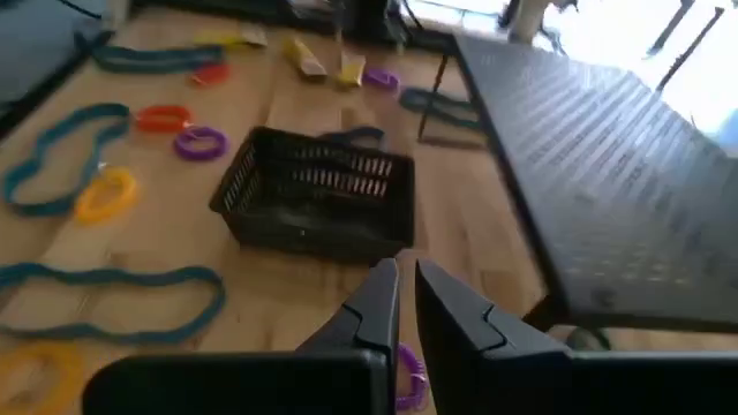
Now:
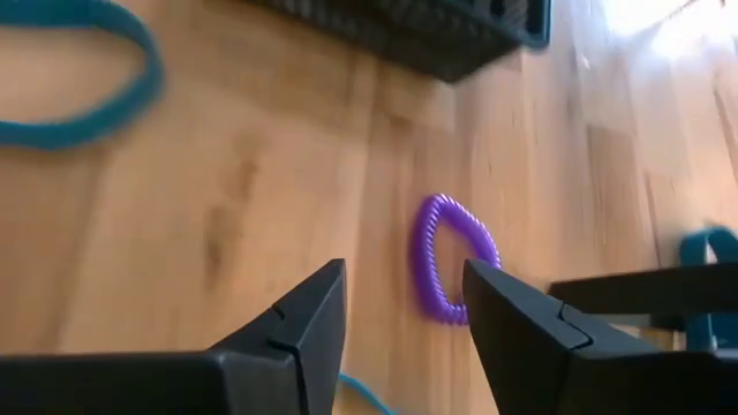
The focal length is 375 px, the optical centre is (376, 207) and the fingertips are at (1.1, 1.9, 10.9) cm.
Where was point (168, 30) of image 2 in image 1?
[226, 271]
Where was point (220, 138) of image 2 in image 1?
[253, 320]
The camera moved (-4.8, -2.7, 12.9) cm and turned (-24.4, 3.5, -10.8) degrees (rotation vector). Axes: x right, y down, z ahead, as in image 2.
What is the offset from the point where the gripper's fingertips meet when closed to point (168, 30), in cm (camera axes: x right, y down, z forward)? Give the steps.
Match in image 1: (226, 271)
Lens distortion: small
With the camera's turn undone = (226, 271) rotated by (24.4, -3.5, 10.8) degrees = (198, 75)
Disparity in y = 75 - 30 = 45 px
Pixels from centre = 75 - 207 = -132 px
Depth = (focal length × move down - pixels from centre × move ahead) / disparity = (375 × (-2.7) - (-132) × 12.9) / 45 = (-1012.5 - (-1702.8)) / 45 = 690.3 / 45 = 15.3 cm
Right of the camera = (x - centre x) × depth / focal length = (168 - 376) × 15.3 / 375 = -8.5 cm
Down from the camera = (y - centre y) × depth / focal length = (30 - 207) × 15.3 / 375 = -7.2 cm
From the fingertips = (right, down, depth) - fingertips = (-8.5, -7.2, 15.3) - (1.1, 1.9, 10.9) = (-9.6, -9.1, 4.4) cm
Between the fingers? no
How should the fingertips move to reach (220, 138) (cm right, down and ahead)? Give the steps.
Match in image 1: (253, 320)
Lens distortion: small
With the camera's turn undone = (253, 320) rotated by (24.4, -3.5, 10.8) degrees = (226, 131)
Disparity in y = 131 - 138 = -7 px, too small to triangulate
Estimated depth ≈ 14.2 cm
Right of the camera = (x - centre x) × depth / focal length = (220 - 376) × 14.2 / 375 = -5.9 cm
Down from the camera = (y - centre y) × depth / focal length = (138 - 207) × 14.2 / 375 = -2.6 cm
From the fingertips = (right, down, depth) - fingertips = (-5.9, -2.6, 14.2) - (1.1, 1.9, 10.9) = (-7.0, -4.5, 3.3) cm
Between the fingers? no
